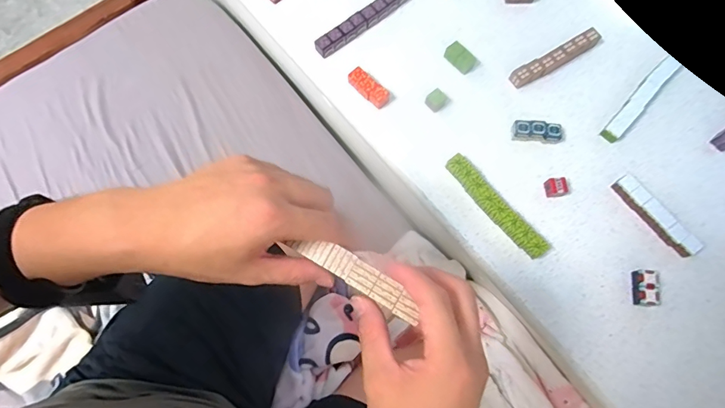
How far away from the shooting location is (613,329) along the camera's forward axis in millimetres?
539

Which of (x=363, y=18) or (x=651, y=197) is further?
(x=363, y=18)

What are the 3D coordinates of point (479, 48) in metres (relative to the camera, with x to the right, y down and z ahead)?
(0.173, -0.231, 0.659)

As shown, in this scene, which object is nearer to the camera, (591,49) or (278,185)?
(278,185)

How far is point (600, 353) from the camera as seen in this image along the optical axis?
1.733 feet

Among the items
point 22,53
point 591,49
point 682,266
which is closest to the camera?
point 682,266

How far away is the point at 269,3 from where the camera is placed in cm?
68.3

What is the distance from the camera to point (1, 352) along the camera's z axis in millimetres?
676

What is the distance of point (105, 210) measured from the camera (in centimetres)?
29.7

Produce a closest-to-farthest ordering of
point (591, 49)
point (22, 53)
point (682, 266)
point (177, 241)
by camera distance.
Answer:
1. point (177, 241)
2. point (682, 266)
3. point (591, 49)
4. point (22, 53)

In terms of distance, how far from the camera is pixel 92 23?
97.3 cm

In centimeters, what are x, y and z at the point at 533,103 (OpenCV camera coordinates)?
(24.3, -14.2, 63.1)

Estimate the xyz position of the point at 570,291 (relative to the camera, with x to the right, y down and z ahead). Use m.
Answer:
(0.258, 0.108, 0.552)

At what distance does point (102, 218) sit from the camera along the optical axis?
0.294 meters

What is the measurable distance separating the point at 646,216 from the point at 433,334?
0.436 meters

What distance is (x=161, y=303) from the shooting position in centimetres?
55.2

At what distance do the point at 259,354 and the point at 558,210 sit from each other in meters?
0.435

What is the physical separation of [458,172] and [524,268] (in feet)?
0.478

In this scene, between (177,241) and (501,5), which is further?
(501,5)

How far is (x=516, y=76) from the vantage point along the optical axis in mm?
629

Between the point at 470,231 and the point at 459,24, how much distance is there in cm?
32.2

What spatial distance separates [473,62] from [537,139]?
14.1 cm

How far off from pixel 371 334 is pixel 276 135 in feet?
2.289
